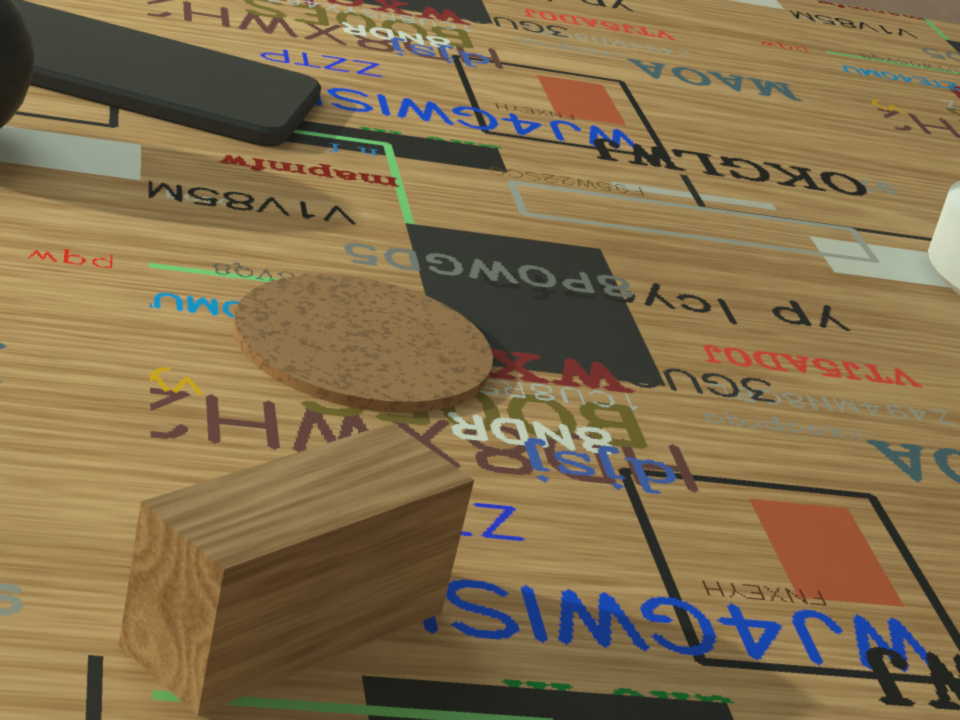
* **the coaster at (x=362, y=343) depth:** 627 millimetres
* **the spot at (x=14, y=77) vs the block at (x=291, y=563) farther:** the spot at (x=14, y=77)
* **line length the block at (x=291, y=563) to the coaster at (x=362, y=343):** 185 millimetres
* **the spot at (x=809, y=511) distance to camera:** 600 millimetres
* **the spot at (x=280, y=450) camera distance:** 565 millimetres
